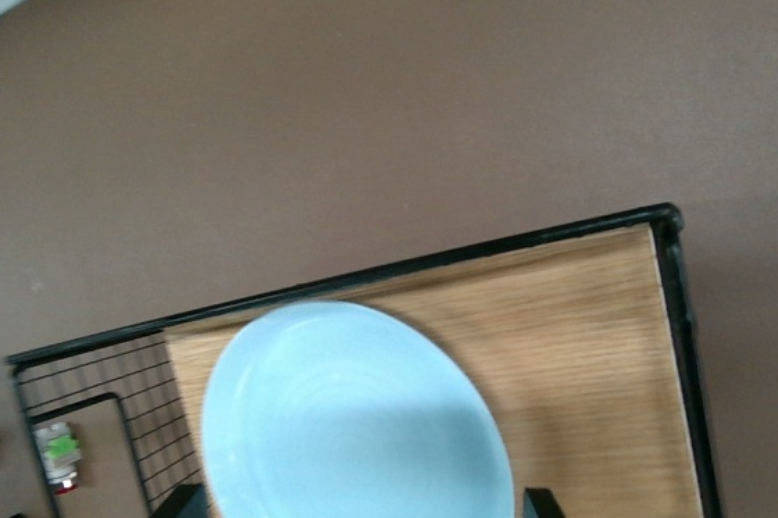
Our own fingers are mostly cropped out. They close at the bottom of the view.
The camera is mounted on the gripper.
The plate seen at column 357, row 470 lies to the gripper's left.
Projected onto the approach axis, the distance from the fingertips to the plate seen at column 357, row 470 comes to 4 in.
